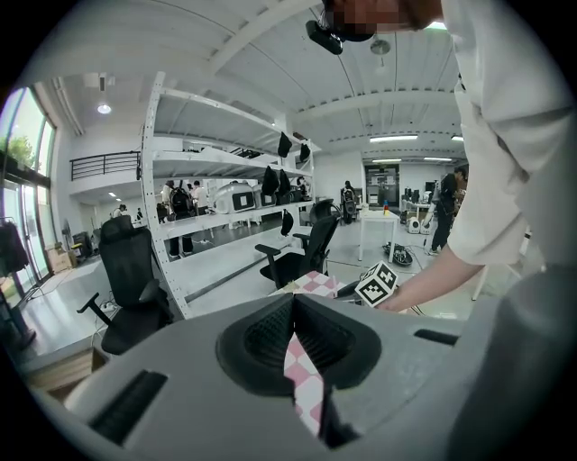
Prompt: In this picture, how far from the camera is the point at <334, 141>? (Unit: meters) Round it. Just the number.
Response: 3.68

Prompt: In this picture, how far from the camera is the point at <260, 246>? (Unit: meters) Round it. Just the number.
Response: 1.12

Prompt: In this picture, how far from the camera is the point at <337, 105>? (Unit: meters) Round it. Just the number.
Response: 1.89

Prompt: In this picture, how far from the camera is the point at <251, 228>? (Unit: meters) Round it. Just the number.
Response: 3.90

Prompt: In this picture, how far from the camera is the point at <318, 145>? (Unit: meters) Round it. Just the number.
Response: 3.48

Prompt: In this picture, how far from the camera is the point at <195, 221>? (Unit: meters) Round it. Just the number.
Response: 0.78

